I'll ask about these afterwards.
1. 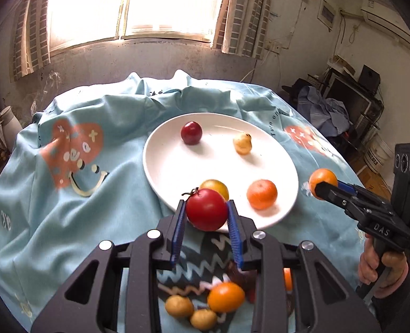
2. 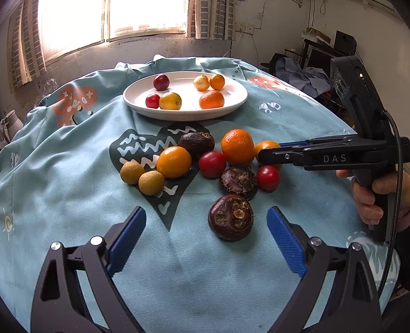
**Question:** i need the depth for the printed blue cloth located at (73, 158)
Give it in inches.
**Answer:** 7.2

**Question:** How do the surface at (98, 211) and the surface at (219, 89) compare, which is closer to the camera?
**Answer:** surface at (98, 211)

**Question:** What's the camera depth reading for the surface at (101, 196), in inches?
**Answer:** 6.1

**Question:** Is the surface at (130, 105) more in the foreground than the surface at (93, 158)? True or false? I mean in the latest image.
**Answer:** False.

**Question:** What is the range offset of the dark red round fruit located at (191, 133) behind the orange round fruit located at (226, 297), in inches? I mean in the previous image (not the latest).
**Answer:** 6.3

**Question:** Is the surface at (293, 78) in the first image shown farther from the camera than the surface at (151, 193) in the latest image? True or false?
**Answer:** True.

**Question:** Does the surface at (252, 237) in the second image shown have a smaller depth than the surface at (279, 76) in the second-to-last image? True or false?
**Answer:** True.

